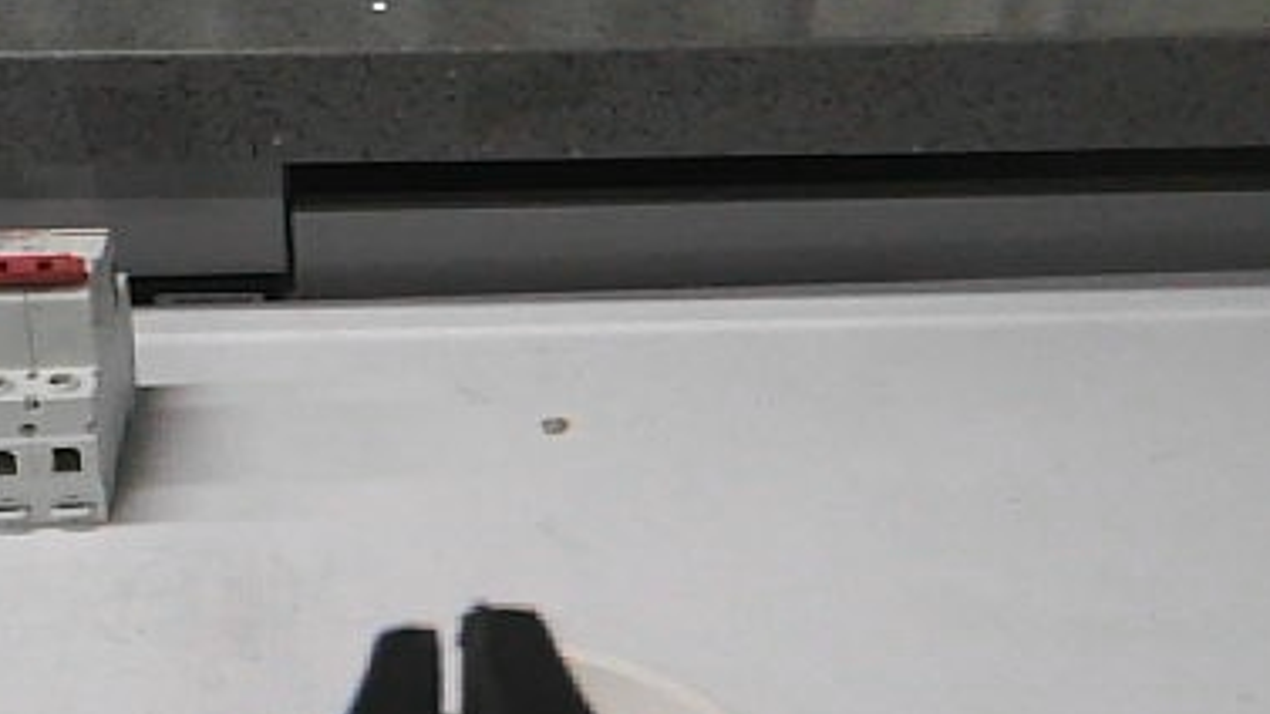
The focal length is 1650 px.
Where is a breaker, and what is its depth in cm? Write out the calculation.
Pixel: (42, 378)
Edges: (48, 230), (48, 523)
Apparent size = 523 − 230 = 293 px
Physical size ≈ 8.2 cm
Depth = focal length × physical size ÷ apparent size = 1650 × 8.2 ÷ 293 = 46.2 cm
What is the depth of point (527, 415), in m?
0.52
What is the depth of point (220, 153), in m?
0.55
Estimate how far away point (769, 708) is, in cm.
39.5
